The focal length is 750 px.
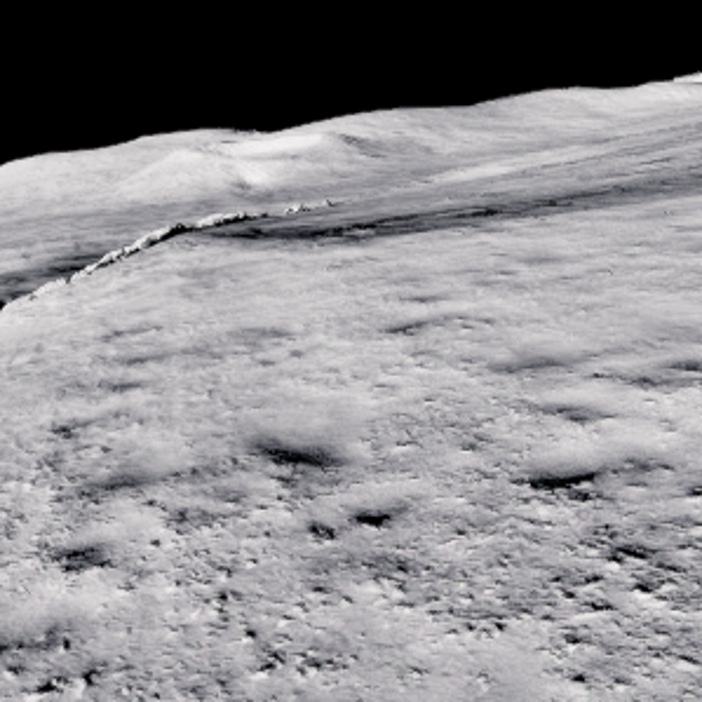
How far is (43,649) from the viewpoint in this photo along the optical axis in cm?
490

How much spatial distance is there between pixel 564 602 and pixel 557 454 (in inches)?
68.6

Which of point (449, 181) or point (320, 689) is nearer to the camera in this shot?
point (320, 689)

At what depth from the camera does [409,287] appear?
11053 millimetres

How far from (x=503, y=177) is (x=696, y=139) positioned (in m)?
7.12

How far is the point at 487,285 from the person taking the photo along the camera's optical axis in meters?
10.4

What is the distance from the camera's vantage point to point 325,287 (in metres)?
12.1

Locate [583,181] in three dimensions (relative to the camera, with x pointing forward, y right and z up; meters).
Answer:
(21.41, 6.63, 4.94)

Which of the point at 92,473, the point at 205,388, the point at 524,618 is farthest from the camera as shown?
the point at 205,388

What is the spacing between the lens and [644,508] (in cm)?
504

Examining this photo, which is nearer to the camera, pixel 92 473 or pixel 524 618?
pixel 524 618

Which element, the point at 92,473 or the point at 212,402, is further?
the point at 212,402

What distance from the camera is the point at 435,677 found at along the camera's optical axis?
4.01m

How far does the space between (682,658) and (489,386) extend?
3.69m

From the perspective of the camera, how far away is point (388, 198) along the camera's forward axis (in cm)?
2991

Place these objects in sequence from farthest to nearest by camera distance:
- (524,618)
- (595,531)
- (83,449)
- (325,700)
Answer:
(83,449) → (595,531) → (524,618) → (325,700)

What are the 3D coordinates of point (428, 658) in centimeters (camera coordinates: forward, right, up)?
(414, 39, -156)

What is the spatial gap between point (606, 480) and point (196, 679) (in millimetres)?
2992

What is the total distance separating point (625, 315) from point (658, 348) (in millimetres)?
1039

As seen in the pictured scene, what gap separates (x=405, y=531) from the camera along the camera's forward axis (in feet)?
17.6

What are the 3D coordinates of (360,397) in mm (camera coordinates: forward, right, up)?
(7787, 78, -436)

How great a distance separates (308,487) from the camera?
6228 mm

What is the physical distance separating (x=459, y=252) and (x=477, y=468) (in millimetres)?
6938
